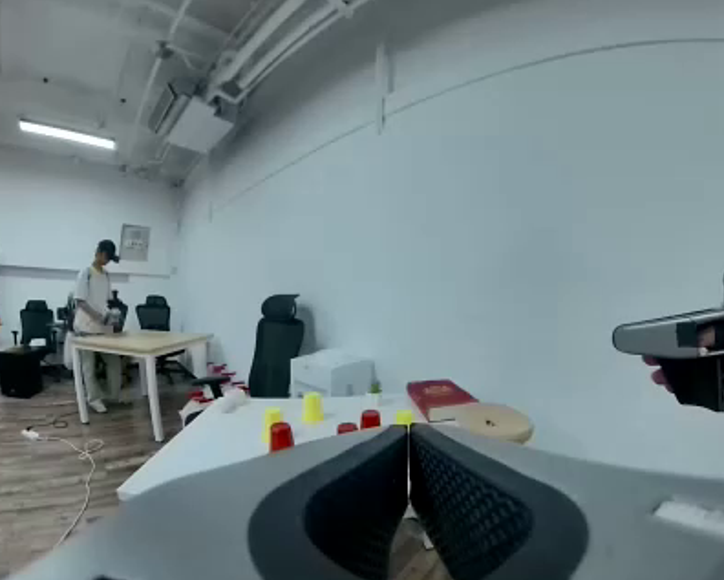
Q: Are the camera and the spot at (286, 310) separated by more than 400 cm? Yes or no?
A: no
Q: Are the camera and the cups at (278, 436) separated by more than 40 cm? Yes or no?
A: yes
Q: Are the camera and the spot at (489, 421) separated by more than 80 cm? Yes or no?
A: no
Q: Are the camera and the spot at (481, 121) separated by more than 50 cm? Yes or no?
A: yes
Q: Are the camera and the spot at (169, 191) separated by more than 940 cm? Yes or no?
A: no
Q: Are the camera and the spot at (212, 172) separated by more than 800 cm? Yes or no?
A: no
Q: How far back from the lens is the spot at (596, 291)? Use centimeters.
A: 75.0
